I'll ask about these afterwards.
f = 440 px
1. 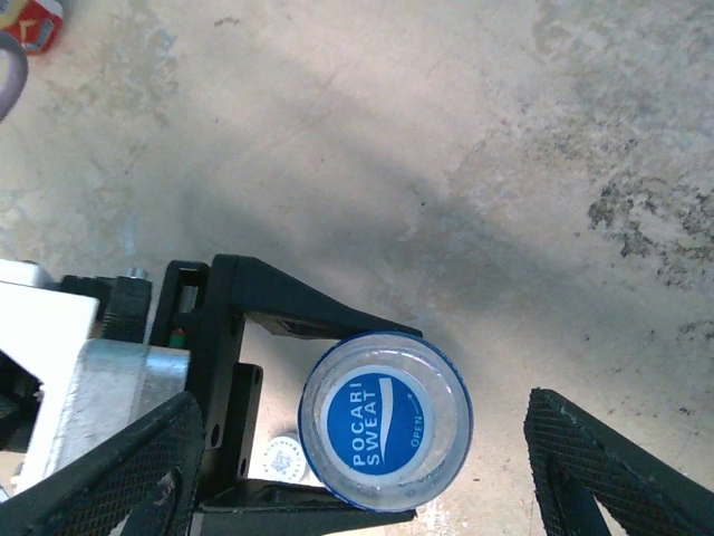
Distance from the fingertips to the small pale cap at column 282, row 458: 19 cm.
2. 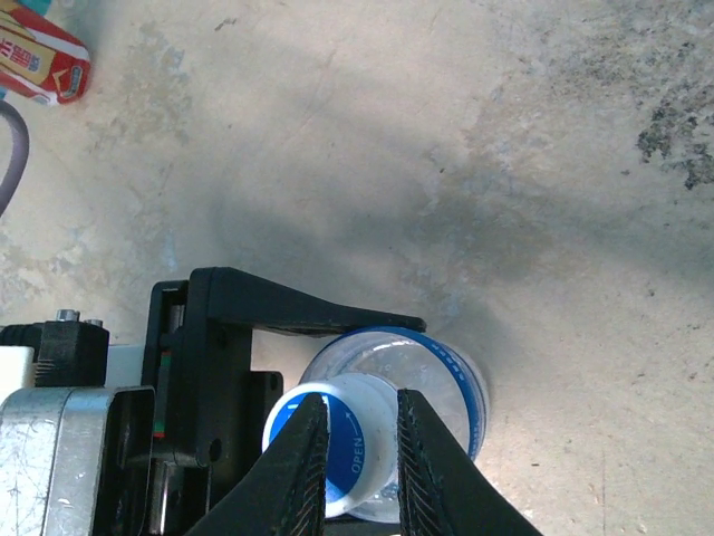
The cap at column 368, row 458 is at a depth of 10 cm.
